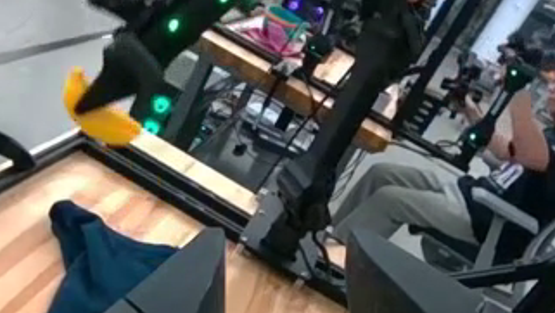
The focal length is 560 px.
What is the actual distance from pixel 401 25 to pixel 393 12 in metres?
0.022

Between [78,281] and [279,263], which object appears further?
[279,263]

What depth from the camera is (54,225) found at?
0.726 meters

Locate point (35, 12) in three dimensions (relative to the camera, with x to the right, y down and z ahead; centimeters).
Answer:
(-165.2, -97.7, 371.7)

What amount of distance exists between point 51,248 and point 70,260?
32 millimetres

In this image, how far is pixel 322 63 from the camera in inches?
87.29

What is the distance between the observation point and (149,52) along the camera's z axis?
0.564 m

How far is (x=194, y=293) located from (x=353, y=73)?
0.718 meters

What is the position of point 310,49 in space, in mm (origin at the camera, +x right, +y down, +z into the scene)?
(122, -408, 2155)

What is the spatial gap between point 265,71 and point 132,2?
143.0cm

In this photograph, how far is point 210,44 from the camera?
201.2 centimetres

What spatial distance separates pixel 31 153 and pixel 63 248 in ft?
0.612

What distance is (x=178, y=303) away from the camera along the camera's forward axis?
2.86 inches

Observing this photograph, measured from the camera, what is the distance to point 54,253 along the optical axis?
2.261ft

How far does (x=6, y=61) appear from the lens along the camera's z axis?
295.4 centimetres

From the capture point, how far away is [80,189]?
83.1 centimetres

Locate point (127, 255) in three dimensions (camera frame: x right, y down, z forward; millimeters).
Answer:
(-200, 131, 732)

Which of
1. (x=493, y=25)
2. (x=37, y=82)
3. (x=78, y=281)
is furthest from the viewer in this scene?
(x=493, y=25)

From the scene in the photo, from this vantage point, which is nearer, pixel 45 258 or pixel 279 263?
pixel 45 258

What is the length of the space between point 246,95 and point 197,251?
9.841ft

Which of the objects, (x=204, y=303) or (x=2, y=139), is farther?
(x=2, y=139)

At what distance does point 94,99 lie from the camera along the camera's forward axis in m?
0.576

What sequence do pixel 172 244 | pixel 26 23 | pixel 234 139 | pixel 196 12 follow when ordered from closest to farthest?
pixel 196 12 → pixel 172 244 → pixel 234 139 → pixel 26 23
